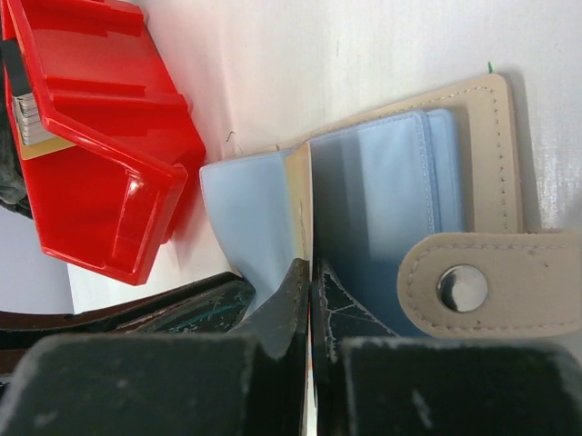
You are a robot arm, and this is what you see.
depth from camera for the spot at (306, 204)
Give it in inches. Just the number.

5.7

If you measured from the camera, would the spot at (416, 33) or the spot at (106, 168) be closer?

spot at (416, 33)

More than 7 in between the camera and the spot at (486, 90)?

nope

